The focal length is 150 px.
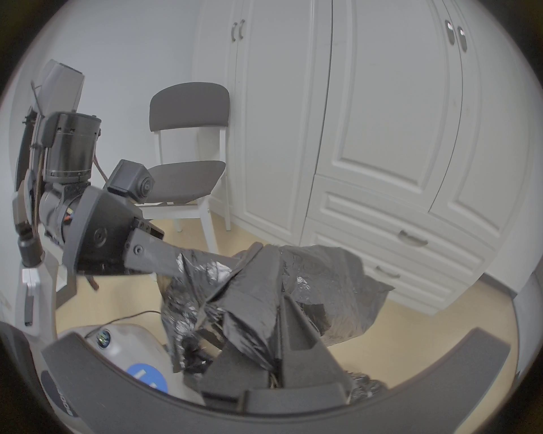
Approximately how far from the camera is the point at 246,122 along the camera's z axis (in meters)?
0.549

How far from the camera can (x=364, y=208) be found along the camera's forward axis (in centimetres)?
44.0

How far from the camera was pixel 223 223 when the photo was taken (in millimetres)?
957

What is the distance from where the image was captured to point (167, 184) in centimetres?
37.0

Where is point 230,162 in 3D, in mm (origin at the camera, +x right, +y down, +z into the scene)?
(-206, -277, 707)

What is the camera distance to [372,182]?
15.41 inches

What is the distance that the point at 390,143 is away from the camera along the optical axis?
12.39 inches

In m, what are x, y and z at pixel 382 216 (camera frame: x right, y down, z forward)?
(0.366, -0.004, 0.411)

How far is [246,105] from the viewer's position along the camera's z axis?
1.669 ft

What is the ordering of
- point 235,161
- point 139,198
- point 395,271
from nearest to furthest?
point 139,198 → point 395,271 → point 235,161

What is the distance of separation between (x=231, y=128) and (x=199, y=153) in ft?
1.128

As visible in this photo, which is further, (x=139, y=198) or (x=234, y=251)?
(x=234, y=251)

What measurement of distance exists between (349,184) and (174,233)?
98.4 centimetres

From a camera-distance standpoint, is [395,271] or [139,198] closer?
[139,198]

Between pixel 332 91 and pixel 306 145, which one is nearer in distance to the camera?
pixel 332 91

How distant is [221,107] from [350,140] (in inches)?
20.67

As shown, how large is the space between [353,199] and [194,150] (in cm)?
95.7

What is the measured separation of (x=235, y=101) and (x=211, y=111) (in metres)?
0.111

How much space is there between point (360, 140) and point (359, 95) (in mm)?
134

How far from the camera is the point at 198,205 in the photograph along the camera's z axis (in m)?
0.377

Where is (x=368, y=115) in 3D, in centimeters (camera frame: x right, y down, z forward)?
(27.3, -28.8, 31.4)

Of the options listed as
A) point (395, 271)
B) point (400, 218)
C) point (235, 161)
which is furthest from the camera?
point (235, 161)

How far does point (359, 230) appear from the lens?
1.582 feet
